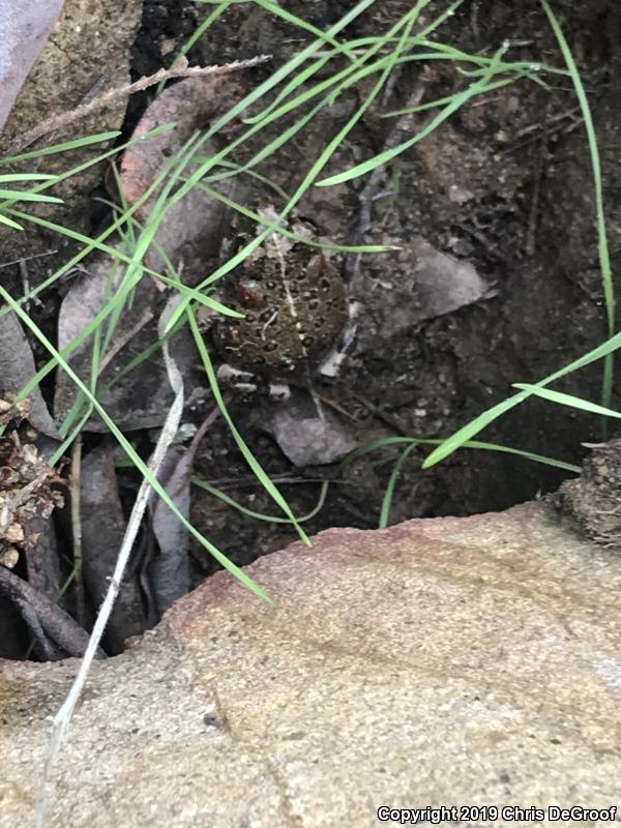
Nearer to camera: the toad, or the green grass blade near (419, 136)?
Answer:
Going with the green grass blade.
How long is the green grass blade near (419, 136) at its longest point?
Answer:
It's 3.3 inches long.
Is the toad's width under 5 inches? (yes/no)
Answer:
yes
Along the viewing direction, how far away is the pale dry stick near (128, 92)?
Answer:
It's about 16.8 inches away.
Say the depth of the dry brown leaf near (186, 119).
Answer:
18.6 inches.
